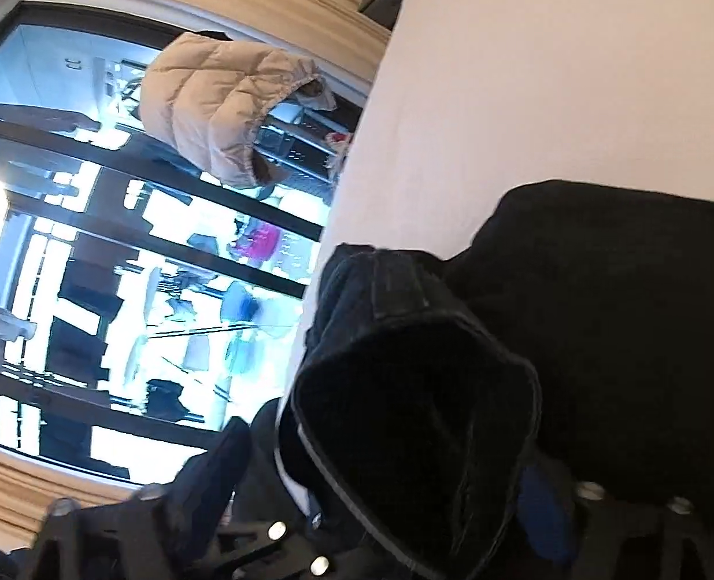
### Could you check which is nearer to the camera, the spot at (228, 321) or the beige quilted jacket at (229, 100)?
When the spot at (228, 321) and the beige quilted jacket at (229, 100) are compared by distance to the camera, the closer is the beige quilted jacket at (229, 100).

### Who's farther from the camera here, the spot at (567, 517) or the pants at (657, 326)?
When the spot at (567, 517) and the pants at (657, 326) are compared by camera distance, the farther is the pants at (657, 326).

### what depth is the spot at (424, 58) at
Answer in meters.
Seen from the camera, the spot at (424, 58) lies at a depth of 0.436 m.

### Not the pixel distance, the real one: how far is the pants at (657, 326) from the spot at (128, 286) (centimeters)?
The straight-line distance between the pants at (657, 326) and the spot at (128, 286) is 265.2 cm.

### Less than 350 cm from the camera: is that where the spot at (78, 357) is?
Yes.

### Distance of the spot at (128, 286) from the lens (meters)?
Relative to the camera, the spot at (128, 286) sits at a depth of 2.122 m.

